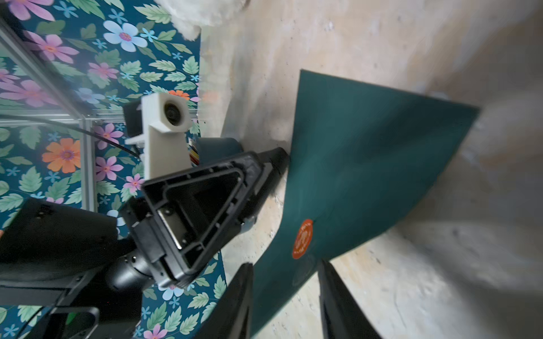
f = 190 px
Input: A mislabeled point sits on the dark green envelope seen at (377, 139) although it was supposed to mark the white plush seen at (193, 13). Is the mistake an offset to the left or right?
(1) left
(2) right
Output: 2
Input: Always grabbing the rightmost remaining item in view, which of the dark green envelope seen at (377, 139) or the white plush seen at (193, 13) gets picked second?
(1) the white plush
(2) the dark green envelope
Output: 1
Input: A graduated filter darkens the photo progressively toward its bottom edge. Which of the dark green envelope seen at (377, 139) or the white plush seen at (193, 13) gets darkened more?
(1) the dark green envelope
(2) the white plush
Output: 1
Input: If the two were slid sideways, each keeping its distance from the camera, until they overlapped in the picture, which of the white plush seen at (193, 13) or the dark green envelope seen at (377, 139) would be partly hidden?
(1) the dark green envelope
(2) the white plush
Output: 2
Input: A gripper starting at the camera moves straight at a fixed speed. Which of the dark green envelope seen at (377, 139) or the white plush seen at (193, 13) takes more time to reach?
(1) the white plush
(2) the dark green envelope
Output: 1
